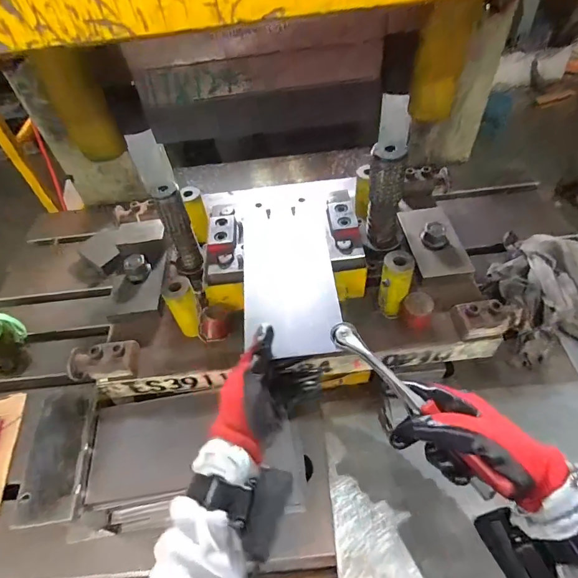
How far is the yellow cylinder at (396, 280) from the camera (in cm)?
54.1
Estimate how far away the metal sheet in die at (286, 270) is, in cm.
52.9
